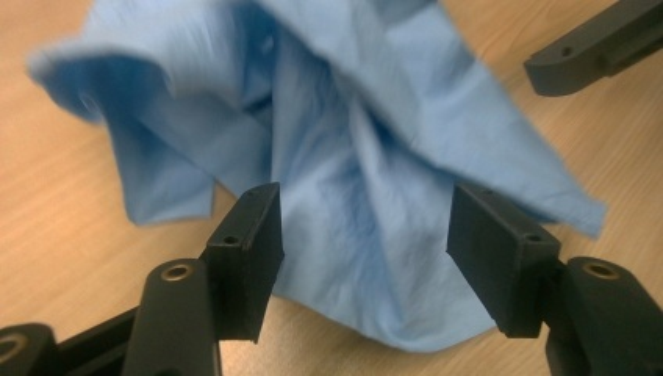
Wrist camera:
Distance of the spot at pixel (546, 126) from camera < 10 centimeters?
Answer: No
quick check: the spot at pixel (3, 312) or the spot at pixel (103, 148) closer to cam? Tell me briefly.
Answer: That's the spot at pixel (3, 312).
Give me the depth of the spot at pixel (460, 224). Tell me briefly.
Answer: 9.2 centimeters, roughly.
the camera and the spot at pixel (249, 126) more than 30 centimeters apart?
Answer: No
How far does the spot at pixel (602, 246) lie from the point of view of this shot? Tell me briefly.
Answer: It's 14.1 centimeters away.
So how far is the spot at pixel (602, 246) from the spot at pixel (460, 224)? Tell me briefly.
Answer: Close to 9.5 centimeters.
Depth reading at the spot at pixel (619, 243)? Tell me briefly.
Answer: Roughly 14.2 centimeters from the viewpoint.
